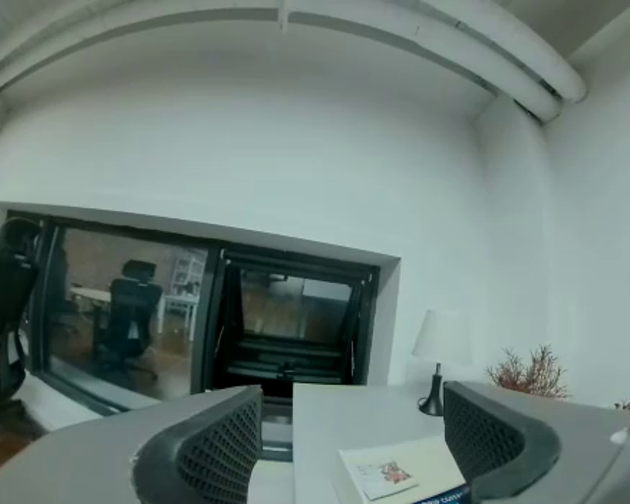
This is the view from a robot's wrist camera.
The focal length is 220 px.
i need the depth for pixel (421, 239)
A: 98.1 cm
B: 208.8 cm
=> A
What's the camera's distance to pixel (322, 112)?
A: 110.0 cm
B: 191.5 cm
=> A
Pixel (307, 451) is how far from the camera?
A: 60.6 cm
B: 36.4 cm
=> B
